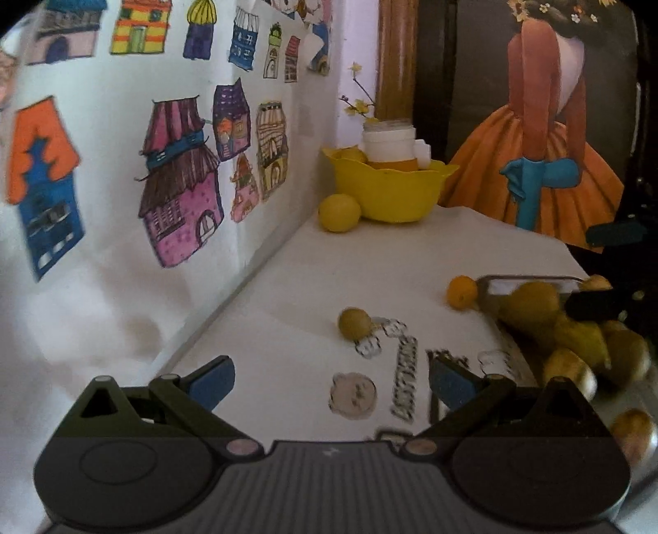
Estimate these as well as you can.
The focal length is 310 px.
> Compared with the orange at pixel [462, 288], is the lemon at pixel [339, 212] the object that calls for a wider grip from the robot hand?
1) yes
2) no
1)
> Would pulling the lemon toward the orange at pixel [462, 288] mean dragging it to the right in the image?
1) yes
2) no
1)
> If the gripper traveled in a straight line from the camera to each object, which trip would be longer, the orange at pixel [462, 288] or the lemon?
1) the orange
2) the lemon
2)
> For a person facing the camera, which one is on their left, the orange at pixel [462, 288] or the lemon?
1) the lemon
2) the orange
2)
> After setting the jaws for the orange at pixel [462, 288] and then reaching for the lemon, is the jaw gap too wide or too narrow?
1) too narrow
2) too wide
1)
